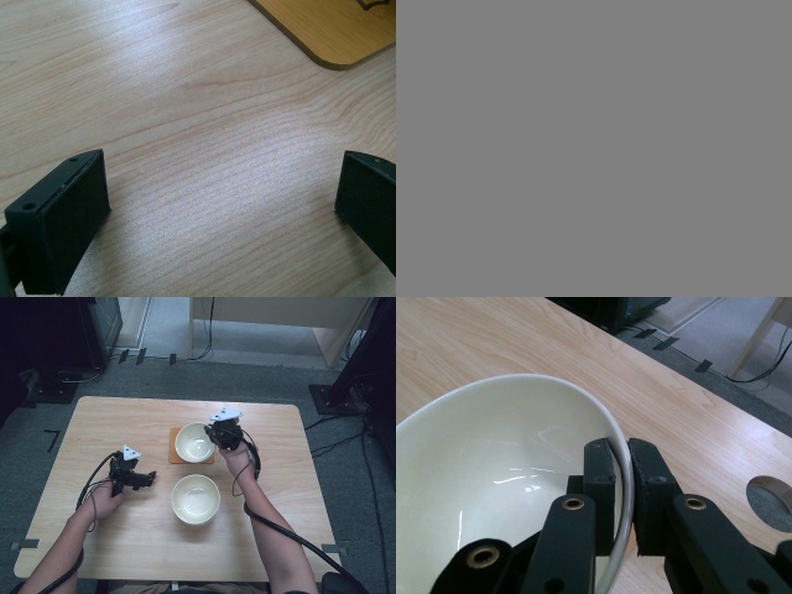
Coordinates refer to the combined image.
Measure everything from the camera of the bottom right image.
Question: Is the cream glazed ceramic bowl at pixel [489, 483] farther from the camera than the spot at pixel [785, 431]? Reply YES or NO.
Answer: NO.

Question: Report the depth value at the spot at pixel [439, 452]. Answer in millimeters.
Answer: 152

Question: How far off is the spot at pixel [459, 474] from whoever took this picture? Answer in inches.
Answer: 6.4

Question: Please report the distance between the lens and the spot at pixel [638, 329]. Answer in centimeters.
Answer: 157.8

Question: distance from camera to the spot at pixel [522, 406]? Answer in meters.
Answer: 0.161

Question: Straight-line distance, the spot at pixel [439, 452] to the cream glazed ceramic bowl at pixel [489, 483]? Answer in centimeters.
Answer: 3.4

